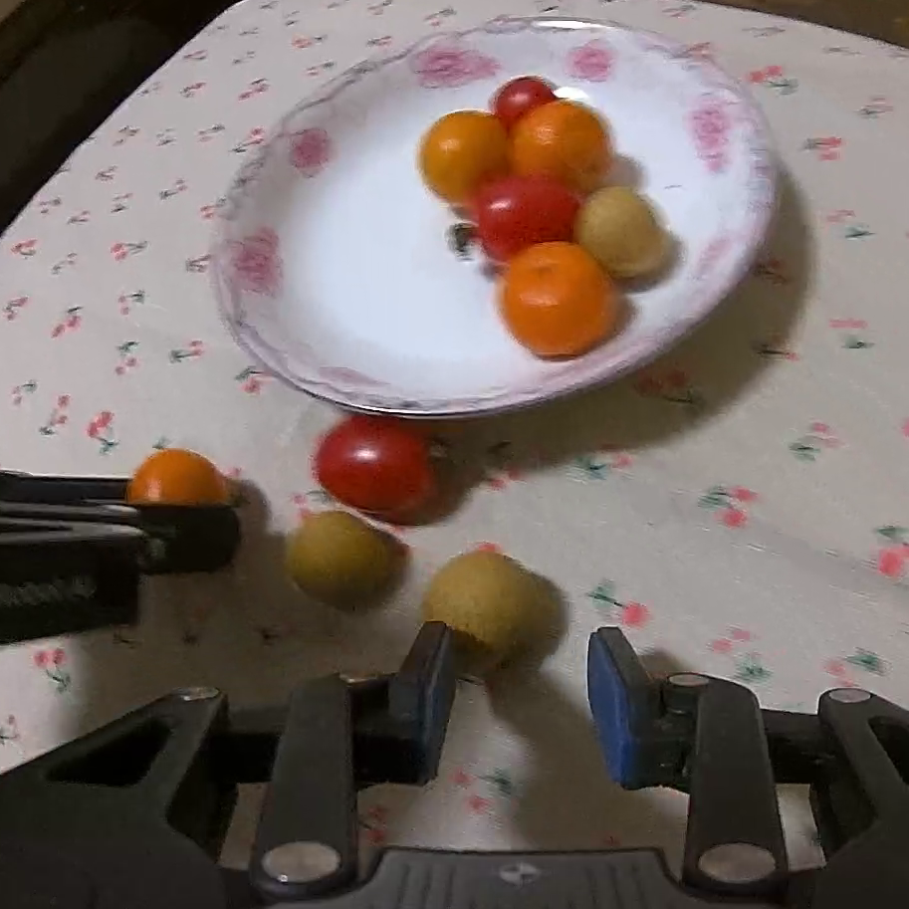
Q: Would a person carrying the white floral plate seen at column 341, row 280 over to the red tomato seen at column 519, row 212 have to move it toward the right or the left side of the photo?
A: Right.
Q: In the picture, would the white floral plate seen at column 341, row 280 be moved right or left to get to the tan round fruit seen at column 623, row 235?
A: Right.
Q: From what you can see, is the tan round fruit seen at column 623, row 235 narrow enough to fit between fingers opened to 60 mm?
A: Yes.
